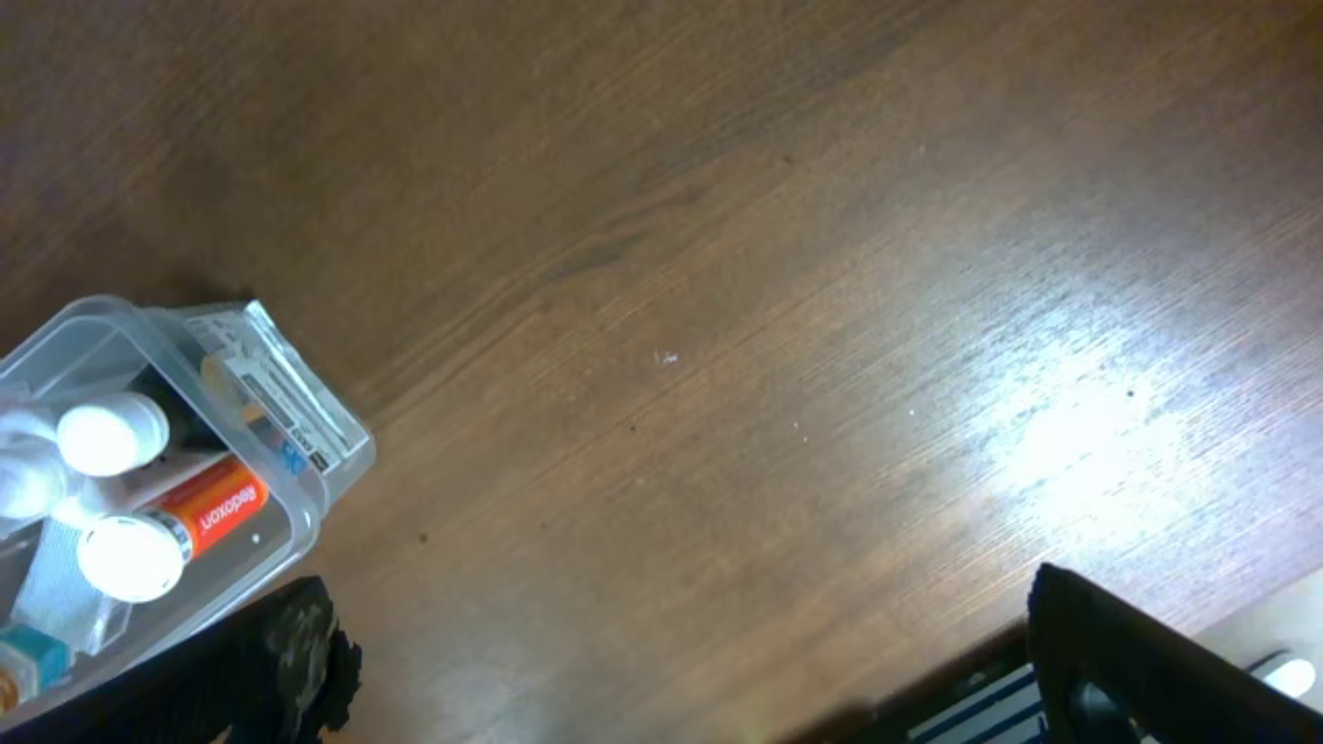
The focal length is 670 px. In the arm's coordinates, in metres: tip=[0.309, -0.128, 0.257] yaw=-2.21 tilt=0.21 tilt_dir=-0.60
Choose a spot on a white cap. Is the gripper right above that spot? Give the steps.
White cap: at (112, 432)
Going straight down, the gripper lands at: (663, 327)
Gap right in the picture ≈ -0.209 m
Gap up in the picture ≈ -0.024 m
Picture right, in the arm's axes = (cos(yaw), sin(yaw)) = (cos(-2.21), sin(-2.21)) = (-0.597, -0.803)
Picture up, in the arm's axes = (-sin(yaw), cos(yaw)) = (0.803, -0.597)
Move = gap right × picture right + gap up × picture up = -0.209 × (-0.597, -0.803) + (-0.024) × (0.803, -0.597) = (0.106, 0.182) m
Target = tip + move = (0.309, -0.128) + (0.106, 0.182) = (0.415, 0.054) m
Distance to move = √(0.106² + 0.182²) = 0.211 m
Lined up (within 0.02 m)? 0.211 ≥ 0.02, so no
